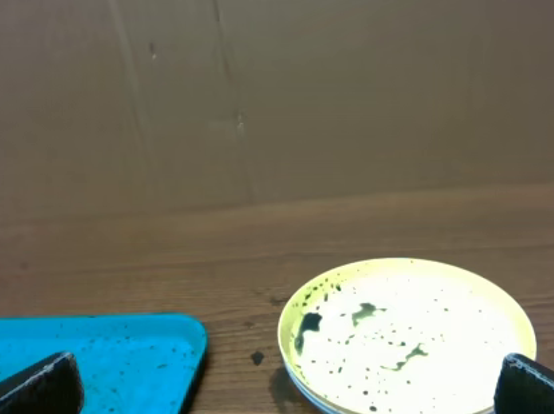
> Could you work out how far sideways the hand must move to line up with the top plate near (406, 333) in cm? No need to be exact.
It comes to 9 centimetres right.
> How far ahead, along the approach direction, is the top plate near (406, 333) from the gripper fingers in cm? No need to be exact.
21 centimetres ahead.
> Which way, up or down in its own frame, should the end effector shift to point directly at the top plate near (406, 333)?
Move the gripper down.
